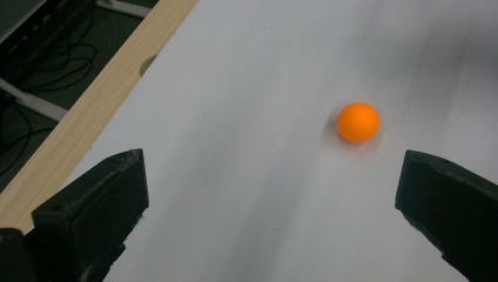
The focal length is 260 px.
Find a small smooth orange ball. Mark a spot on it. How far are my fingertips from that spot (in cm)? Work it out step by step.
Where the fingertips would meet: at (270, 158), depth ≈ 11.4 cm
Small smooth orange ball: at (358, 119), depth ≈ 23.9 cm
Forward = object depth - fingertip depth = 23.9 - 11.4 = 12.5 cm
Right of the fingertips ≈ 9.3 cm
Down from the fingertips ≈ -2.8 cm
Distance = sqrt(forward^2 + right^2 + down^2) = sqrt(12.5^2 + 9.3^2 + (-2.8)^2) = 15.8 cm
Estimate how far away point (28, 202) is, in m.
0.319
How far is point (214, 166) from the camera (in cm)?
28.2
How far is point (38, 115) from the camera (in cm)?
126.5
